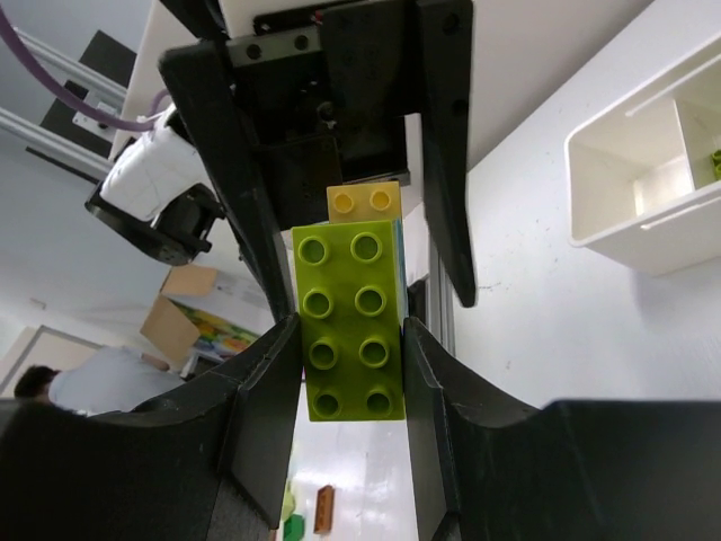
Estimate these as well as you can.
What's the camera's distance to the cardboard box near (x=171, y=327) in meters? 0.955
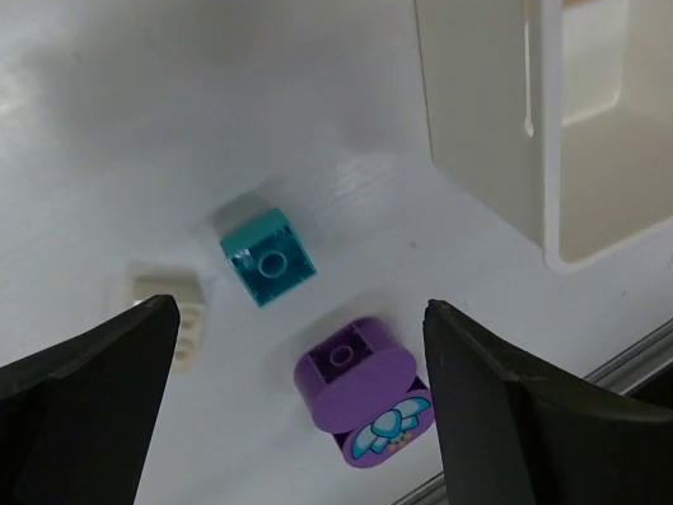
What's the camera's distance to the teal brick near (x=270, y=258) in meters? 0.226
